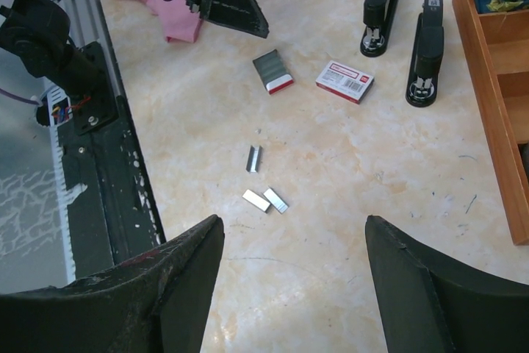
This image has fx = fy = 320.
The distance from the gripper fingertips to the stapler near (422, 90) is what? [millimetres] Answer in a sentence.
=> I'd put it at 308 mm.
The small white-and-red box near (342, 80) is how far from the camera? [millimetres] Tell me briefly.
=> Maybe 418 mm.
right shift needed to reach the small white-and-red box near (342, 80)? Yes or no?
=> Yes.
